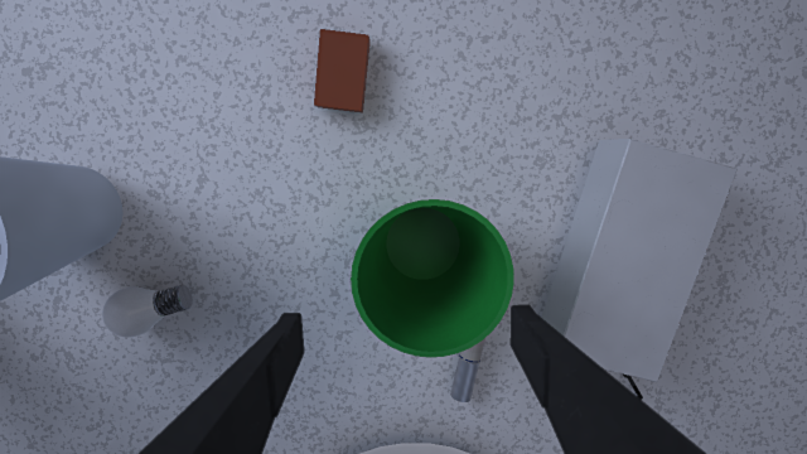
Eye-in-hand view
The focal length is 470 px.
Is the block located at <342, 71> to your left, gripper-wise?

Yes

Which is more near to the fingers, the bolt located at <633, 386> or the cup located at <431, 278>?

The cup

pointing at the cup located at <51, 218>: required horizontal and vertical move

Left 0.175 m, then up 0.022 m

